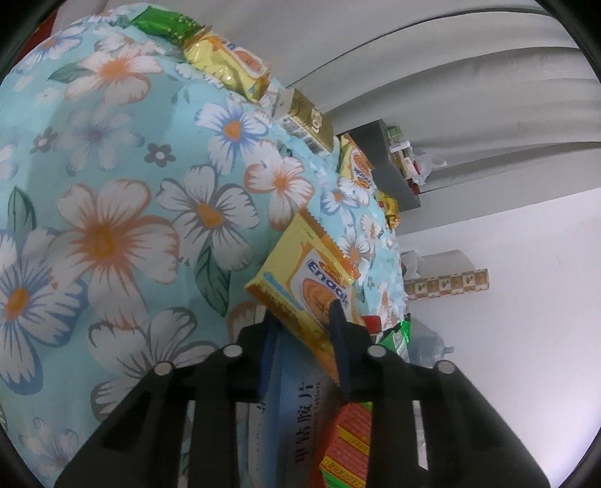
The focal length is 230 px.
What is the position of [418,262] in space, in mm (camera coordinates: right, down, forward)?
(991, 86, 1780)

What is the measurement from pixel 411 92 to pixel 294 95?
819mm

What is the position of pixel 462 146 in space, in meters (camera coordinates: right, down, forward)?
(0.989, -0.643, 1.052)

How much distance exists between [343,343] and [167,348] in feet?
0.273

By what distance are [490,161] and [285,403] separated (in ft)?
5.725

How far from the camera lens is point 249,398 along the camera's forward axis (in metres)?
0.065

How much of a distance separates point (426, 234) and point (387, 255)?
4.156 feet

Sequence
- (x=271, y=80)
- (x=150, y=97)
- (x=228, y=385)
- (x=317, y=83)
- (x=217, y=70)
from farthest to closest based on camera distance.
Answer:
(x=317, y=83) > (x=271, y=80) > (x=217, y=70) > (x=150, y=97) > (x=228, y=385)

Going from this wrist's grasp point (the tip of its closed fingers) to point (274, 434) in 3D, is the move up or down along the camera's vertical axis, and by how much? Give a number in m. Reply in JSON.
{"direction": "down", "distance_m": 0.067}

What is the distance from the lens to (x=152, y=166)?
99 mm

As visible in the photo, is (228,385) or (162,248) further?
(162,248)

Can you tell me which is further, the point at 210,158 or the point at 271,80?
the point at 271,80

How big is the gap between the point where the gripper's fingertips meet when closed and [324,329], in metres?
0.018

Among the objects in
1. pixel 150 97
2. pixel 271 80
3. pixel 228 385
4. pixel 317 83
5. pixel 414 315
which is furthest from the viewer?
pixel 414 315

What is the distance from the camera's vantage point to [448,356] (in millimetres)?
1413

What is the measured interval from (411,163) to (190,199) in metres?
1.253

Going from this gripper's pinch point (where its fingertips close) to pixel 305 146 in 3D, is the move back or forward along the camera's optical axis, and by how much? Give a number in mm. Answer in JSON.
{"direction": "forward", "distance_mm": 90}

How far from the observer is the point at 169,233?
0.344ft

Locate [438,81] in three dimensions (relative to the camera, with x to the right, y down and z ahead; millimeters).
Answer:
(541, -674, 603)

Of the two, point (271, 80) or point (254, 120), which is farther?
point (271, 80)

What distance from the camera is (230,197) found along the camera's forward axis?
0.461 feet

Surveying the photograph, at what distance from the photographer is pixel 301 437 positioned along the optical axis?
0.353 feet

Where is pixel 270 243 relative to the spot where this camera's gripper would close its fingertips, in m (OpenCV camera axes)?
(-0.021, -0.041, 0.030)

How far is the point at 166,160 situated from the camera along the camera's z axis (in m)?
0.106

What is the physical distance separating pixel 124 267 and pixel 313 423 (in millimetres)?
139

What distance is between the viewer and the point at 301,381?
0.388 ft

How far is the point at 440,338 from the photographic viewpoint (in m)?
1.444
